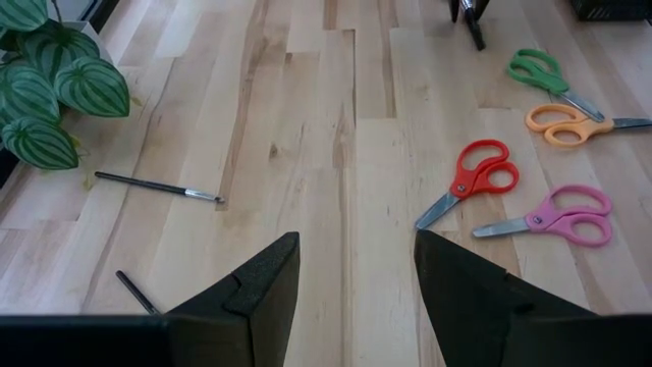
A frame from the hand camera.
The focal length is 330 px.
**Tell me how far into the scene the plant at (55, 71) sits, measured from the camera. Use cm.**
The plant at (55, 71) sits about 30.7cm away.

**The plant at (55, 71) — how much sideways and how much up or down to line up? Use cm.**
The move is 26.8cm to the left and 5.2cm up.

